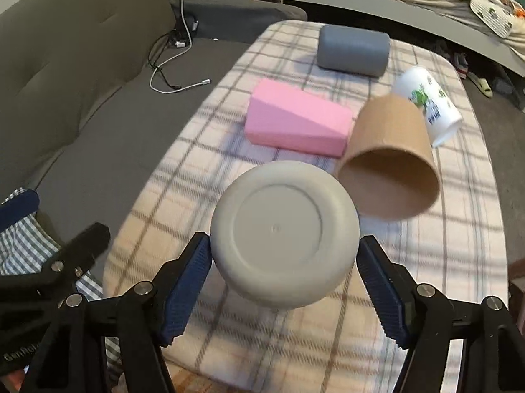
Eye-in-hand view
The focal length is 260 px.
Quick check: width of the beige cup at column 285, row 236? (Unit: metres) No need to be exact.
About 0.07 metres
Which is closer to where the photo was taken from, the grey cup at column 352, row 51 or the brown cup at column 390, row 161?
The brown cup
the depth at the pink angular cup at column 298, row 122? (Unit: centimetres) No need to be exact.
About 23 centimetres
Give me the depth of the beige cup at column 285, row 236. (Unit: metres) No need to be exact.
About 0.11 metres
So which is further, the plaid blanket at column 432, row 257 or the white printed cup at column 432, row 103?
The white printed cup
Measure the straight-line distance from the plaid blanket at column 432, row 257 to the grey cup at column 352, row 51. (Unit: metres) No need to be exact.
About 0.28 metres
